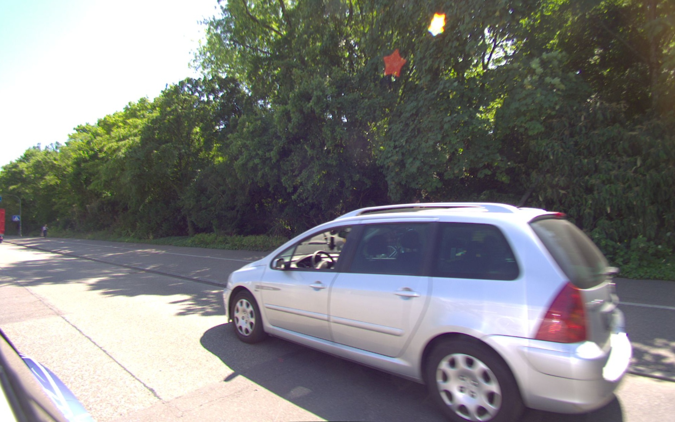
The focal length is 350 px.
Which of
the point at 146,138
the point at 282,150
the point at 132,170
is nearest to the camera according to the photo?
the point at 282,150

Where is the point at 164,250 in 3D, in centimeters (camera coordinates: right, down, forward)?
(-611, 143, 1273)

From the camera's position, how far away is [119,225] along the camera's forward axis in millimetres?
28243

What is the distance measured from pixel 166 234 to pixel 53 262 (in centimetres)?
1072

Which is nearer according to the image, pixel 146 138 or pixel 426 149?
pixel 426 149

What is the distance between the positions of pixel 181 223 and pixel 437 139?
20296 mm

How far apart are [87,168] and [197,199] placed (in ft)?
67.5

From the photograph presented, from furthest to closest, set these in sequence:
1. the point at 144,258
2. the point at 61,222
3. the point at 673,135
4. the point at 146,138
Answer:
the point at 61,222
the point at 146,138
the point at 144,258
the point at 673,135

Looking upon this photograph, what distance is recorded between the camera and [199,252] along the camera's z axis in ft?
38.4

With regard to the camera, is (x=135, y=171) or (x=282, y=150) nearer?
(x=282, y=150)

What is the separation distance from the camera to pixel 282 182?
17.3 meters

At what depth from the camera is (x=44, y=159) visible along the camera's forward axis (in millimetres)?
49087

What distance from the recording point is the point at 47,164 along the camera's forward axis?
48.3 m

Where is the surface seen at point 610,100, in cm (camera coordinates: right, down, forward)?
(611, -232, 770)

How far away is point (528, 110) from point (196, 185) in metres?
17.0

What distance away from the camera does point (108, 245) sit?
1614 cm

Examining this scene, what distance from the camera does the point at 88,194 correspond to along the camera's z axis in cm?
3375

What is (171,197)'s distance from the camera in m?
24.4

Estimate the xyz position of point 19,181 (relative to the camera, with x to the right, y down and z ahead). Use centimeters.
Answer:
(-4290, -377, 4805)

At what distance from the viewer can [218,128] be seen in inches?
845

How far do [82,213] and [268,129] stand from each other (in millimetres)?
31049

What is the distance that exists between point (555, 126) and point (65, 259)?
13990 mm

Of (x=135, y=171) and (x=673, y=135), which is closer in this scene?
(x=673, y=135)
